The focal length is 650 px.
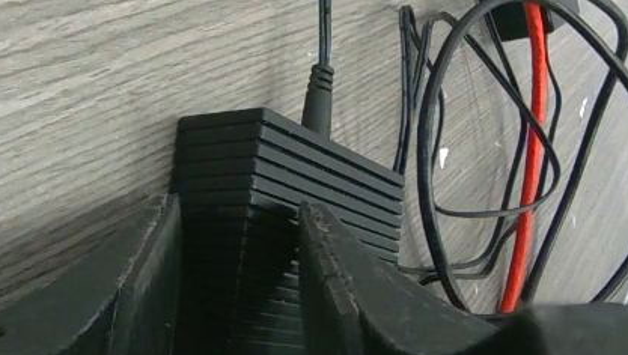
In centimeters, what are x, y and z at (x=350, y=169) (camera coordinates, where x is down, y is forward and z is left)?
(-0.2, 16.8, -0.9)

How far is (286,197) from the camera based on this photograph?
0.148m

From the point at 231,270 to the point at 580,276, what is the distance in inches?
13.48

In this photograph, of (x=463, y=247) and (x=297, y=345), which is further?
(x=463, y=247)

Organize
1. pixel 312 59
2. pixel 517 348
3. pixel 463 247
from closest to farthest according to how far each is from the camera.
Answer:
pixel 517 348
pixel 312 59
pixel 463 247

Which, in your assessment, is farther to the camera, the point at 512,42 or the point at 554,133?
the point at 554,133

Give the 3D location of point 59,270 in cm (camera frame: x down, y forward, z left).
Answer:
(1.9, 12.9, 5.2)

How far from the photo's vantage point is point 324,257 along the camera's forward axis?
4.20 inches

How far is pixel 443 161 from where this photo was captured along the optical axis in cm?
27.8

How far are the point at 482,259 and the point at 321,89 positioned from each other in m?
0.146

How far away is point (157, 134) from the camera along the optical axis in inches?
5.98

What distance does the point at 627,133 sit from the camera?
0.567 m

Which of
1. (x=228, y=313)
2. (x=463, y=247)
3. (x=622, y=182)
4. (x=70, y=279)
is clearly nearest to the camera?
(x=70, y=279)

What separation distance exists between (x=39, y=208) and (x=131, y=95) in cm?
3.5

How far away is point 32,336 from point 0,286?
56 millimetres

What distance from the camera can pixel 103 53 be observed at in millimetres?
141

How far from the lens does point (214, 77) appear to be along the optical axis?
0.555 feet

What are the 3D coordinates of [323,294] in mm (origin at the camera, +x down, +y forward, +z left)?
(17, 96, -1)

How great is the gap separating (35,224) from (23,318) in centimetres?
5.3

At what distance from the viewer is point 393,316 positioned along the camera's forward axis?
0.082 metres

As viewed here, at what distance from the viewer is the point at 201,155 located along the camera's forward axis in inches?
5.89

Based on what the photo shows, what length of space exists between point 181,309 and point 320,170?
4.6 centimetres

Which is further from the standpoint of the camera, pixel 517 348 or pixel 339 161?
pixel 339 161
